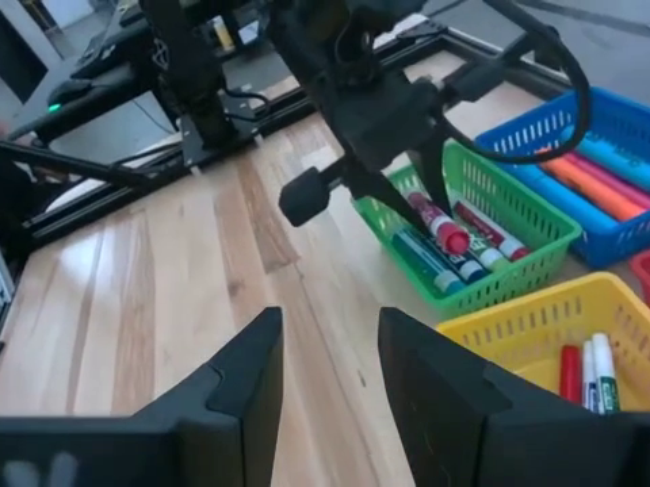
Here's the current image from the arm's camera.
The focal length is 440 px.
the yellow bin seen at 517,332 side-to-side offset from the gripper axis (centimeters)	right 13.4
end effector lateral offset to the pink marker seen at 604,176 (centimeters)	right 24.3
TCP to the pink marker seen at 604,176 along tool axis (centimeters)	25.2
the yellow bin approach depth from fingertips (centimeters)	14.4
